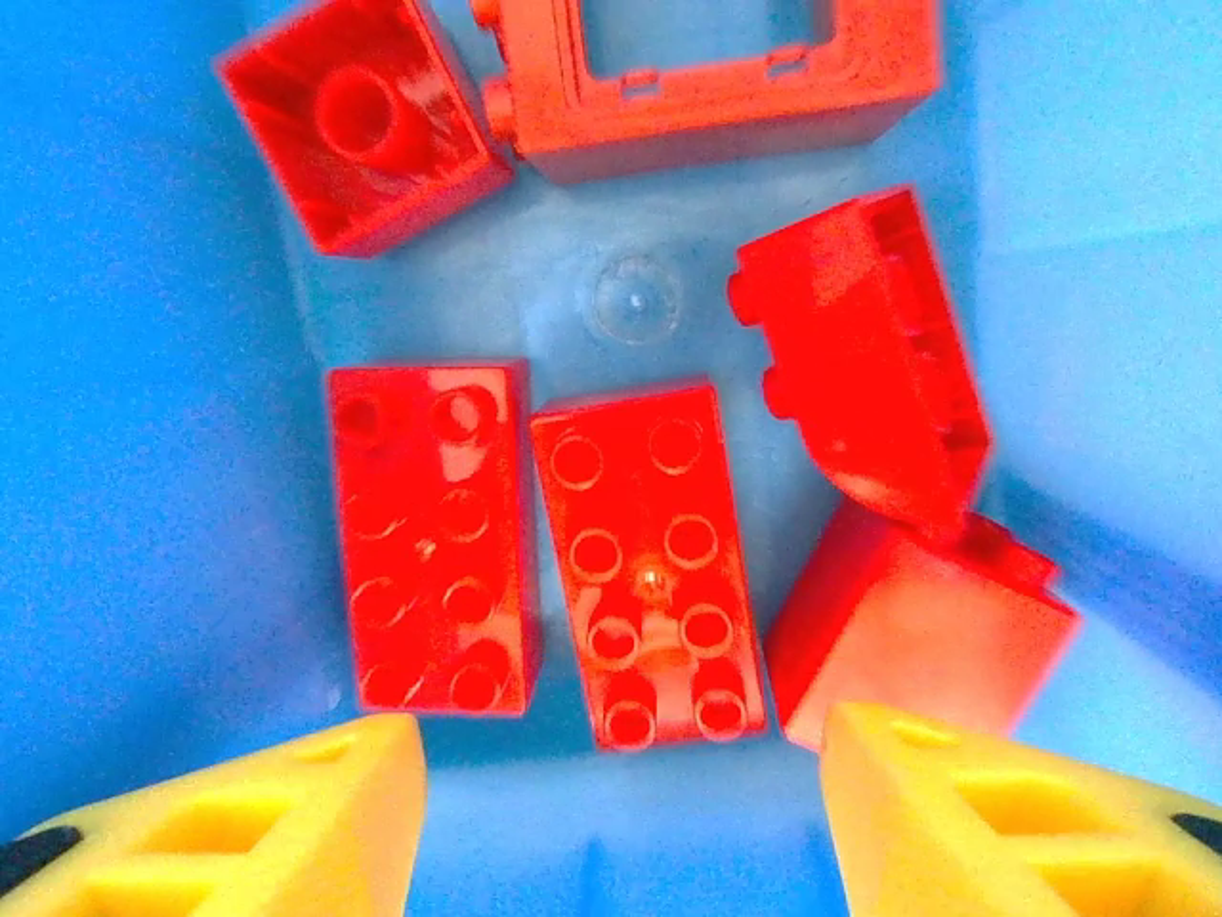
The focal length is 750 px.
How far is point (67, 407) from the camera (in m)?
0.095
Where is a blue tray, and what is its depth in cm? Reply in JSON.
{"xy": [176, 323], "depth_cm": 11.5}
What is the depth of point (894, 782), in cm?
7.1
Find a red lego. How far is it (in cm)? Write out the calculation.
Position in the image: (634, 476)
Endpoints: (620, 397), (678, 740)
Size in the image = √((678 − 620)² + (740 − 397)²) = 348 px
True size ≈ 6.1 cm
Distance from the camera = focal length × true size / size in the image = 750 × 6.1 / 348 = 13.1 cm
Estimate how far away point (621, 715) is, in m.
0.131
